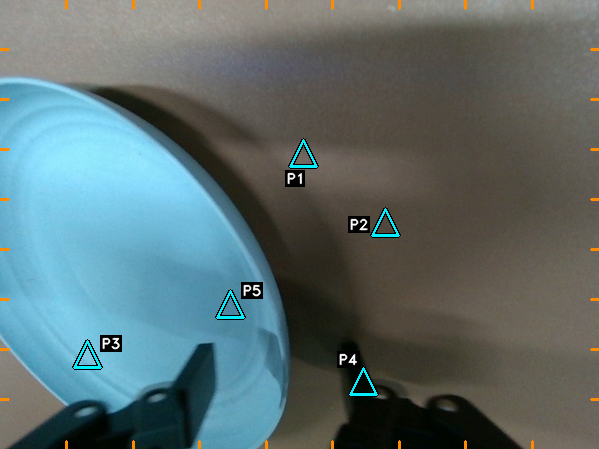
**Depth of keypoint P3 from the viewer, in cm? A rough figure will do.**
23

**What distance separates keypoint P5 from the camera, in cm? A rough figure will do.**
17

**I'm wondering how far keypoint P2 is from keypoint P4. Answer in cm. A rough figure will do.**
6

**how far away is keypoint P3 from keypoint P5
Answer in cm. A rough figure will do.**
13

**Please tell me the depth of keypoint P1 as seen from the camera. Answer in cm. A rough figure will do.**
13

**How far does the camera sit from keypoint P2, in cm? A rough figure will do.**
13

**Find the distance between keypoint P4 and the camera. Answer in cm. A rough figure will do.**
12

